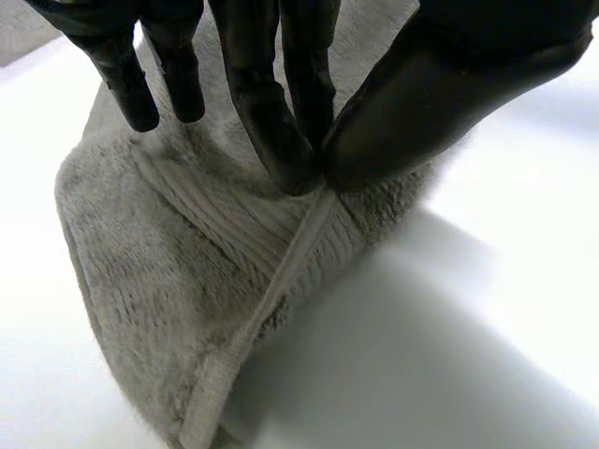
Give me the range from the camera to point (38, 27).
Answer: 0.62 meters.
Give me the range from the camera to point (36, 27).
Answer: 0.61 meters.
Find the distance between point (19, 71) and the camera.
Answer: 0.55 meters.
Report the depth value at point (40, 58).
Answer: 0.57 meters.
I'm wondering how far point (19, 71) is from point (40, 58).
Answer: 0.04 meters.
